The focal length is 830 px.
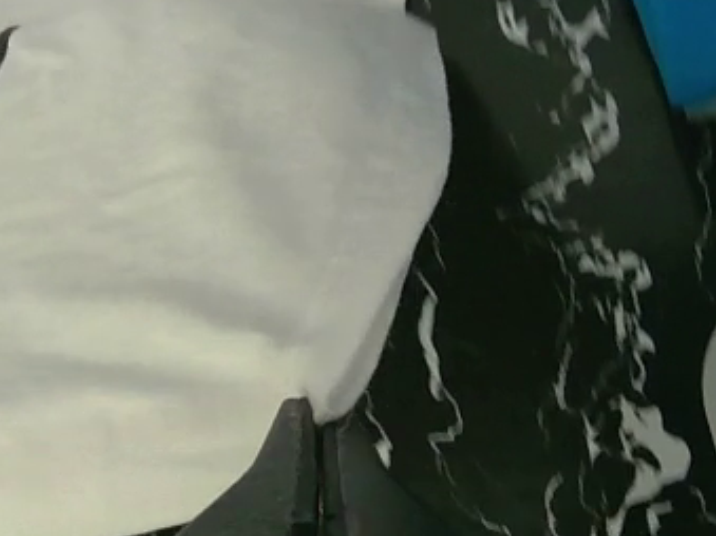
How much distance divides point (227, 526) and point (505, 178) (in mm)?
336

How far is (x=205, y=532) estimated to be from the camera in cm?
8.7

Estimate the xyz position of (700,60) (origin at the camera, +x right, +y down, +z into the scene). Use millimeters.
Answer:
(123, -74, 304)

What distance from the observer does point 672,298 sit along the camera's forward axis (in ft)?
1.17

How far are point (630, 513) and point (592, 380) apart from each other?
5.8cm

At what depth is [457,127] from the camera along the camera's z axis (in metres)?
0.42

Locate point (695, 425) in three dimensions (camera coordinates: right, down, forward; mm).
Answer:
(139, 65, 341)

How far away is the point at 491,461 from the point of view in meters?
0.37

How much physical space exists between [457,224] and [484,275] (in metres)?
0.03

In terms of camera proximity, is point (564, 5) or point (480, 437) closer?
point (480, 437)

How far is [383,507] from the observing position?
0.312ft

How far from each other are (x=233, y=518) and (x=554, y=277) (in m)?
0.31

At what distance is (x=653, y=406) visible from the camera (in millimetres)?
349

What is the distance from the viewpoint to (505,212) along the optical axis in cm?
40.1

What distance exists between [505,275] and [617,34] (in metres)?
0.13

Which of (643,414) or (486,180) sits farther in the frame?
(486,180)

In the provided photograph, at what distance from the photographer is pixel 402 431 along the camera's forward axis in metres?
0.39

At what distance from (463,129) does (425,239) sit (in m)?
0.06

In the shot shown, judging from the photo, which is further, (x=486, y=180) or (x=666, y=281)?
(x=486, y=180)

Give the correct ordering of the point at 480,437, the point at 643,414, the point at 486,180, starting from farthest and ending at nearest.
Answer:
the point at 486,180, the point at 480,437, the point at 643,414

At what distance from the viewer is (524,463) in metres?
0.36

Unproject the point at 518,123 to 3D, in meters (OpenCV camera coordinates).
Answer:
(0.078, -0.070, 0.411)

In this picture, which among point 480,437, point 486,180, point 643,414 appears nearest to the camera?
point 643,414
